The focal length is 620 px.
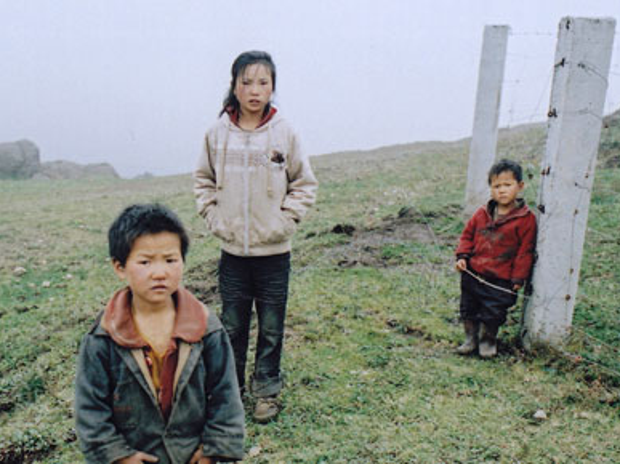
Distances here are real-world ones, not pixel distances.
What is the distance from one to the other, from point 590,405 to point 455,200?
18.8ft

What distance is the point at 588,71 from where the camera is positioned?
400 cm

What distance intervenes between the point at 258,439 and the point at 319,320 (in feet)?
5.97

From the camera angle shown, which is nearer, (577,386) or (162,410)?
(162,410)

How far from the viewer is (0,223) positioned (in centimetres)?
1162

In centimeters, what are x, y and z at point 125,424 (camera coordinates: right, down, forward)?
(-66, 70, 218)

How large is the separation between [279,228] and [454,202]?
20.1ft

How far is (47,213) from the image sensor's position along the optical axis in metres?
12.8

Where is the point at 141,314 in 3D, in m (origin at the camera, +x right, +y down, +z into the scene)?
(-0.63, 0.31, 2.25)

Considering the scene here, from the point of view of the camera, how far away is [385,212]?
9.18 meters

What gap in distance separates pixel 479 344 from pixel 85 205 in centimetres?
1146

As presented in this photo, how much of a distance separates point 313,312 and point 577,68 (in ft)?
8.91

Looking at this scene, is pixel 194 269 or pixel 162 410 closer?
pixel 162 410

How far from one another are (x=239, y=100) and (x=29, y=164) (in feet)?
82.4

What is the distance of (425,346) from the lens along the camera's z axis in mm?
4696

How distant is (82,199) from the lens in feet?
51.0

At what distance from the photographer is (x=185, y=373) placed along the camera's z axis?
85.8 inches

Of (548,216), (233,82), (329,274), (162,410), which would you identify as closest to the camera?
(162,410)

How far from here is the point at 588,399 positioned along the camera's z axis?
12.5 ft

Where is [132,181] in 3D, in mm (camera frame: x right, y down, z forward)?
(-6343, -1803, 21599)

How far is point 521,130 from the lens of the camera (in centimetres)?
1937

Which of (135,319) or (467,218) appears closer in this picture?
(135,319)

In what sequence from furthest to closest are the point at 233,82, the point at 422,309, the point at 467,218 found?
the point at 467,218 > the point at 422,309 > the point at 233,82
